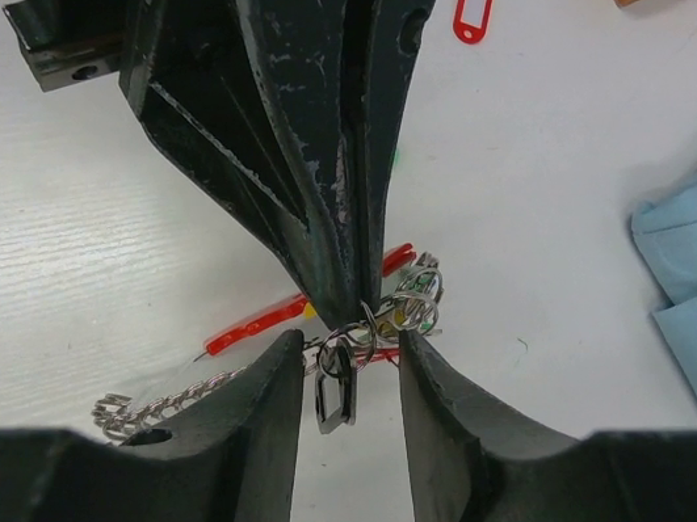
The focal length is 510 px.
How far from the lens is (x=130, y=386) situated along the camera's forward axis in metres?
0.243

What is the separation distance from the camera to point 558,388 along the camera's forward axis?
0.302 m

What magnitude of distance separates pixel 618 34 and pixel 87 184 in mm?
361

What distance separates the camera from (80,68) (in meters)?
0.121

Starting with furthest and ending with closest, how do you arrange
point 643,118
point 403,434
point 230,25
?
point 643,118 > point 403,434 > point 230,25

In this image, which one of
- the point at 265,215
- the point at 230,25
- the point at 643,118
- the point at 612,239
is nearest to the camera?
the point at 230,25

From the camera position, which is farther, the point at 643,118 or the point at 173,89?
the point at 643,118

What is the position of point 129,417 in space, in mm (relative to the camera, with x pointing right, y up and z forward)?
(-103, -74, 239)

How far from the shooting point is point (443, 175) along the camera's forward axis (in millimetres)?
308

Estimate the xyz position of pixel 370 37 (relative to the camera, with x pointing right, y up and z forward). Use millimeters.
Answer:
(4, 41, 95)

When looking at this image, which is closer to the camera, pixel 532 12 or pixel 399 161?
pixel 399 161

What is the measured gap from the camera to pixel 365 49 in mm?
97

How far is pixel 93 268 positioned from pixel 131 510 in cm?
23.5

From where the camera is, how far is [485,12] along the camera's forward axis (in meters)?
0.336

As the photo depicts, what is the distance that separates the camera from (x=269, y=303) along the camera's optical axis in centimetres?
26.7

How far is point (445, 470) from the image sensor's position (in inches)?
2.76

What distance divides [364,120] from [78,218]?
0.198m

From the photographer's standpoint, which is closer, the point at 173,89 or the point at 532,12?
the point at 173,89

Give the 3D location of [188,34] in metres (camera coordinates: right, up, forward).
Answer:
(-0.031, 0.044, 0.101)

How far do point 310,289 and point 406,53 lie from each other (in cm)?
6.7

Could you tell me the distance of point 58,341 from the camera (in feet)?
0.785

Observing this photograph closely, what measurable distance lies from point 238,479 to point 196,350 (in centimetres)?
20.2
